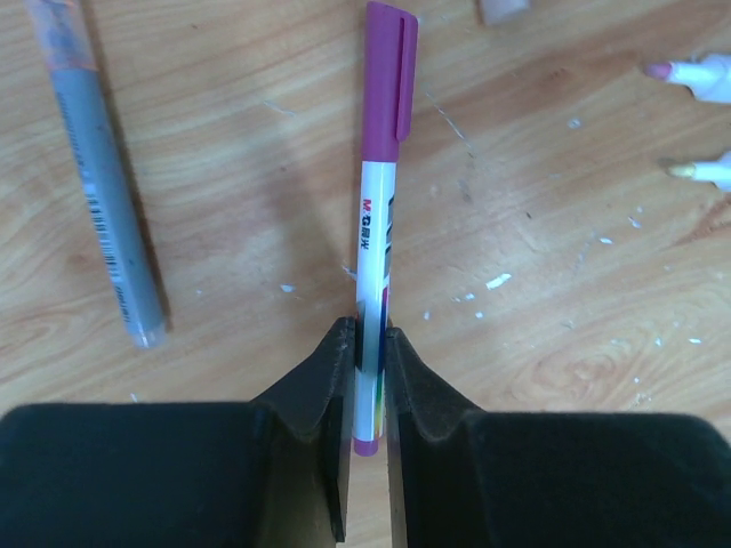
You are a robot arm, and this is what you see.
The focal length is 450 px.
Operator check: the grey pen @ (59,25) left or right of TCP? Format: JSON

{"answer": "left"}

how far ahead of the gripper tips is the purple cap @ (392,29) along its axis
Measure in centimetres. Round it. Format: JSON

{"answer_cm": 4}

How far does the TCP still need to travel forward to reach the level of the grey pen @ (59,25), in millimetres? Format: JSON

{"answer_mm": 39}

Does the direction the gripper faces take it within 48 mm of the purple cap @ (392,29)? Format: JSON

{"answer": false}

